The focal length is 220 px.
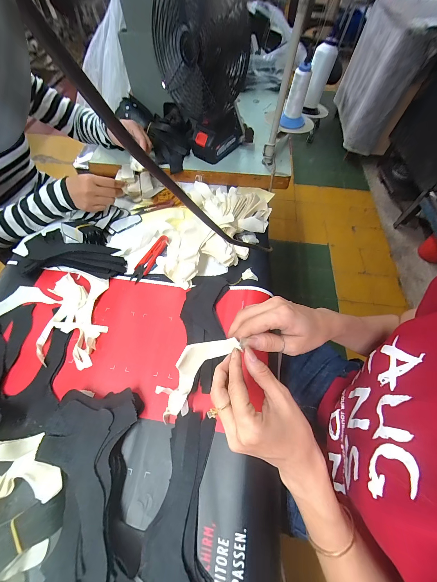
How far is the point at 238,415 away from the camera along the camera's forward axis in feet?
0.659

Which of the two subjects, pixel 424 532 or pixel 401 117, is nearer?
pixel 424 532

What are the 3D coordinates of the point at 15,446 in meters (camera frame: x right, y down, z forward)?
(-0.264, 0.202, 0.289)

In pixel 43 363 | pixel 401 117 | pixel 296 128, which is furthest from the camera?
pixel 401 117

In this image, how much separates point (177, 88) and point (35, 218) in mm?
412

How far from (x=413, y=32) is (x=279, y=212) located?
1.078 metres

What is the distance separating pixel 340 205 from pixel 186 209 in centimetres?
147.7

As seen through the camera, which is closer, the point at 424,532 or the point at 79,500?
the point at 424,532

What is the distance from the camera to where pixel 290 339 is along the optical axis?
0.251 metres

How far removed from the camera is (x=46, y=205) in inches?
17.95

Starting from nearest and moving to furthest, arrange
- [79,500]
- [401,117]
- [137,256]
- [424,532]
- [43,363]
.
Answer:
[424,532]
[79,500]
[43,363]
[137,256]
[401,117]

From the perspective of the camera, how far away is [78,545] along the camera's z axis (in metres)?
0.246

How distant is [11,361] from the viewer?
0.355 m

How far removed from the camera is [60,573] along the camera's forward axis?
9.74 inches

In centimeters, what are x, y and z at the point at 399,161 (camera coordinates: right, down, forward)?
(127.5, -91.0, 156.9)

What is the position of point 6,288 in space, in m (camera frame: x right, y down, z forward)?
(-0.400, -0.005, 0.420)

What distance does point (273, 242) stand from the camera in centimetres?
137.4

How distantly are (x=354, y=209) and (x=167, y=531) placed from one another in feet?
6.144

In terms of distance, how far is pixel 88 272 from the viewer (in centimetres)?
42.5

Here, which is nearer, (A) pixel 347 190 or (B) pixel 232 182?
(B) pixel 232 182

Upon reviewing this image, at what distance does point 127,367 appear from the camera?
0.360m

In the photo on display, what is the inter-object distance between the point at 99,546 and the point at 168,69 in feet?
2.502

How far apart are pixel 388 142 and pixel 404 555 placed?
2148 millimetres
